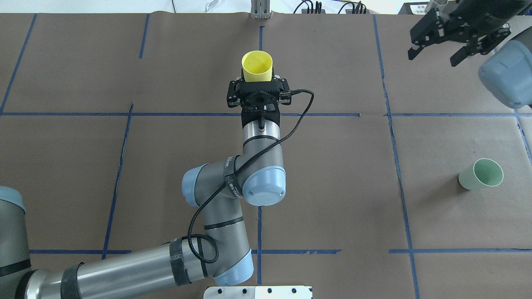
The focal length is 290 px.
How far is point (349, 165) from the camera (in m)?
0.845
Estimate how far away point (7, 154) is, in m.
0.844
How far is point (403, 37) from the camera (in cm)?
101.1
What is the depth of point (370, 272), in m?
0.738
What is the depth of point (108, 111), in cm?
89.6
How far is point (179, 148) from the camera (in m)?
0.857
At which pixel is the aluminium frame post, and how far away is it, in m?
(260, 9), 0.993 m
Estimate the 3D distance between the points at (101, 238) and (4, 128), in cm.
47.1
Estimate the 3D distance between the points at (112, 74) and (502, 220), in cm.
123.2
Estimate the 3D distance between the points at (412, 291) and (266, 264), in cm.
37.1
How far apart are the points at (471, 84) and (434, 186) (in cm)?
38.7
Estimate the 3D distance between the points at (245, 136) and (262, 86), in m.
0.103
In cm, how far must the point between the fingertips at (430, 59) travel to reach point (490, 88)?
20.5
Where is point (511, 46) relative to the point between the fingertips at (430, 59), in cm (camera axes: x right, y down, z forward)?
-2.3, 5.1, -21.5
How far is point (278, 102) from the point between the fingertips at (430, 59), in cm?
31.0
